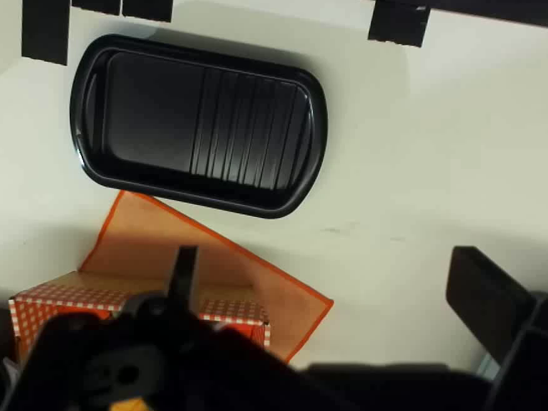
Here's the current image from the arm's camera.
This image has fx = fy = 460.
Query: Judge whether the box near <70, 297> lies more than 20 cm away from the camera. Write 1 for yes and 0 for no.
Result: 1
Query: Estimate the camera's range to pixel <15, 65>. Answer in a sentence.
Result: Looking through the camera, pixel <15, 65> is about 46.5 cm away.
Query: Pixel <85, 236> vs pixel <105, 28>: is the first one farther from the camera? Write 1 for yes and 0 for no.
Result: 1
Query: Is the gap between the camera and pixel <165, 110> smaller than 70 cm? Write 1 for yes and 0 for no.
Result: 1
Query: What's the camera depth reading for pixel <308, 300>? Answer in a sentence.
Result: The z-distance from the camera to pixel <308, 300> is 54.8 cm.
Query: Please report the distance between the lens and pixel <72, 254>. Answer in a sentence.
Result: Pixel <72, 254> lies at roughly 54.3 cm from the camera.
